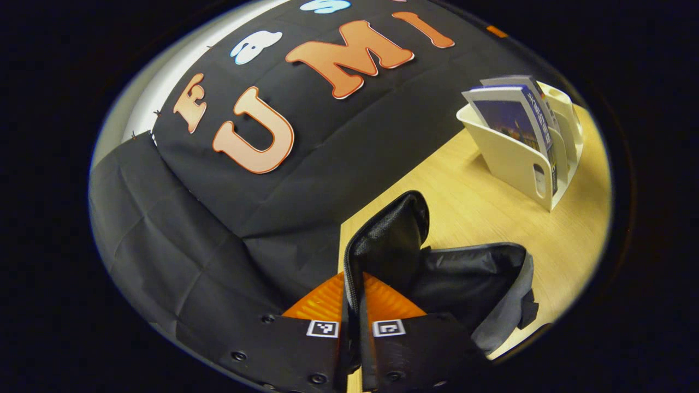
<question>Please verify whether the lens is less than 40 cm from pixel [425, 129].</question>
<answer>No.</answer>
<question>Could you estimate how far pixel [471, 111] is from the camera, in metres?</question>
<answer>0.295 m.</answer>
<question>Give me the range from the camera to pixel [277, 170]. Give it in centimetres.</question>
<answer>66.5 cm.</answer>
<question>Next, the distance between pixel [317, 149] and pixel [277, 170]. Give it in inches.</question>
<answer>7.7 in.</answer>
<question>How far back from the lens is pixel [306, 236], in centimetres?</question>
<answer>85.6 cm.</answer>
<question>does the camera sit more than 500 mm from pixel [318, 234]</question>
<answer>Yes.</answer>
